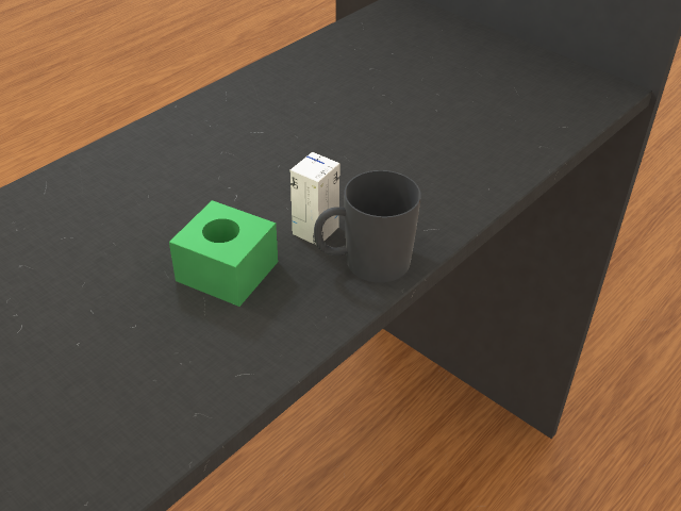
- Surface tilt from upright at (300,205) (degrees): 0
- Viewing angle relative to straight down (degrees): 48
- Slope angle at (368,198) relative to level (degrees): 88
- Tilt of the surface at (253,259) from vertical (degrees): 0
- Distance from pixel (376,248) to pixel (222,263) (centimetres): 17.6
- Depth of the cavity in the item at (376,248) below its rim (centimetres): 10.3
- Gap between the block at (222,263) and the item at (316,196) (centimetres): 5.2
